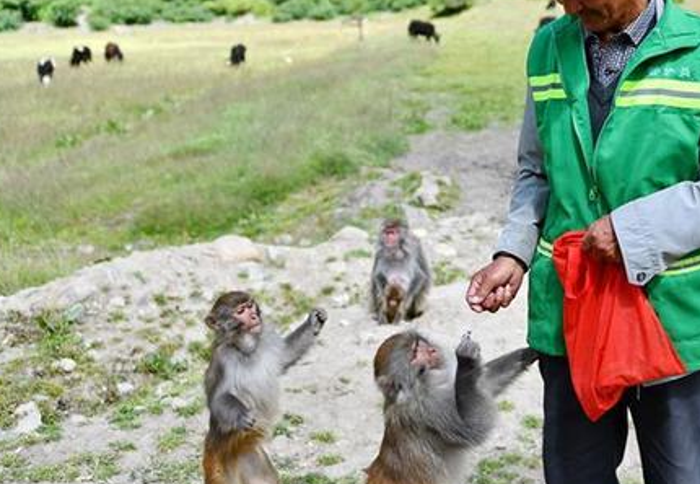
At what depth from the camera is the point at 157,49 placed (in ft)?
34.3

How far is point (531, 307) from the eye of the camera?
316 centimetres

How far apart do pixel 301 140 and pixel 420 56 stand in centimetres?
982

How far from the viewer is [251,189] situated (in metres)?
9.92

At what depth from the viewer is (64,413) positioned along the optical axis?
6312 millimetres

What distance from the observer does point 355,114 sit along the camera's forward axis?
12838mm

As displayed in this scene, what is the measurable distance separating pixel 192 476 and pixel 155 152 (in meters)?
4.86

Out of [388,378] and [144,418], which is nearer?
[388,378]

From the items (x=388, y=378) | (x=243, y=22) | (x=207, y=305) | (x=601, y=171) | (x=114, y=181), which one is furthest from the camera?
(x=243, y=22)

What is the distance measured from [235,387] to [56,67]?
227 inches

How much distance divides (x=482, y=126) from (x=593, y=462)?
11622 millimetres

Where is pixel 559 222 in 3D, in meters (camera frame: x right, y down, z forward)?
(0.64, -0.06, 3.05)

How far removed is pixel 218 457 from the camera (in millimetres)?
4429

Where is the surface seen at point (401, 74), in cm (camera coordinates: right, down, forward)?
(92, -301, 1775)

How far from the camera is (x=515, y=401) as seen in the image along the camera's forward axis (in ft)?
19.9

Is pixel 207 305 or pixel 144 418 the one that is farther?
pixel 207 305

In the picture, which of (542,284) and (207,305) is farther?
(207,305)

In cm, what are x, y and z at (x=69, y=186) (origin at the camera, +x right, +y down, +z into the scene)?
(-245, -48, 870)

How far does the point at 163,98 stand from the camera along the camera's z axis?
10668mm

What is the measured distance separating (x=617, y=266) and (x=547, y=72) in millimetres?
640

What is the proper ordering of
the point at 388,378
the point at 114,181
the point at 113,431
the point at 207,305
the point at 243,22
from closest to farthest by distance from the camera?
the point at 388,378
the point at 113,431
the point at 207,305
the point at 114,181
the point at 243,22

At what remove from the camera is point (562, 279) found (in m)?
2.95

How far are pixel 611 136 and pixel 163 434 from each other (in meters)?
3.88
